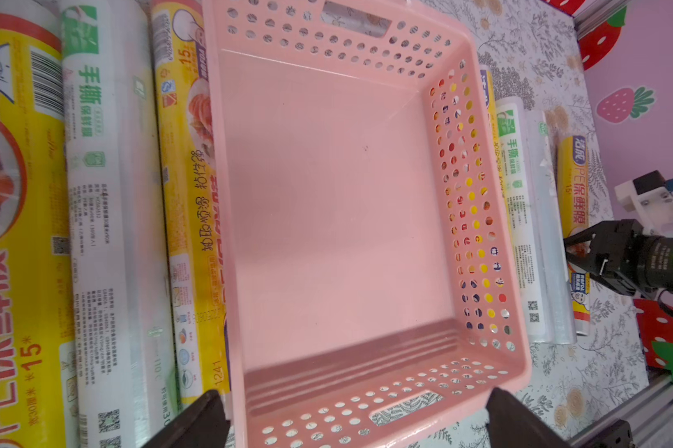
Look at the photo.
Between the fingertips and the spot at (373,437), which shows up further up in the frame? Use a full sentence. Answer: In the frame, the fingertips appear further up.
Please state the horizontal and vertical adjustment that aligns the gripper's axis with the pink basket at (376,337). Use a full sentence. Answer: Aligning the claw with the pink basket at (376,337) in the tool frame takes 1.6 cm right and 12.2 cm down.
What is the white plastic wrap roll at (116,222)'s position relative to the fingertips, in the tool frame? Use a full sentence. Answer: Your fingertips get to the white plastic wrap roll at (116,222) if you move the hand 15.1 cm left, 2.1 cm up and 9.4 cm forward.
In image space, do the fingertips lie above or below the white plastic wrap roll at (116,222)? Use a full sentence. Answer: In the photo, the fingertips are below the white plastic wrap roll at (116,222).
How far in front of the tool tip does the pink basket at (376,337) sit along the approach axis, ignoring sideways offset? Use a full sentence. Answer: Along the tool axis, the pink basket at (376,337) sits beyond the tool tip by 14.8 cm.
